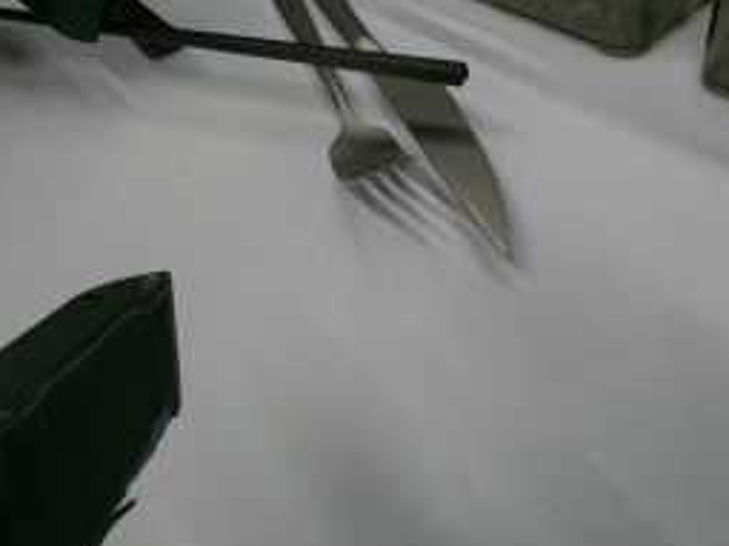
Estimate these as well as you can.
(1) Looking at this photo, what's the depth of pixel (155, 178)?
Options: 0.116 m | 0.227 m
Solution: 0.227 m
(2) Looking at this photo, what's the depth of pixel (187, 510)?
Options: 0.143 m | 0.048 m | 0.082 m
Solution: 0.143 m
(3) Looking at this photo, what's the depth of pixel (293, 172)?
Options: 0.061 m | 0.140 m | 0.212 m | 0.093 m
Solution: 0.212 m
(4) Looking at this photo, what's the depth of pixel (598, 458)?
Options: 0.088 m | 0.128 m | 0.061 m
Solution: 0.128 m
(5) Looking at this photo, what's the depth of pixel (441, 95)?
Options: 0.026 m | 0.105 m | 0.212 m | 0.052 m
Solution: 0.212 m
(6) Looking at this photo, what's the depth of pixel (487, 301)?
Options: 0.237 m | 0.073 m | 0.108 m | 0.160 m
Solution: 0.160 m
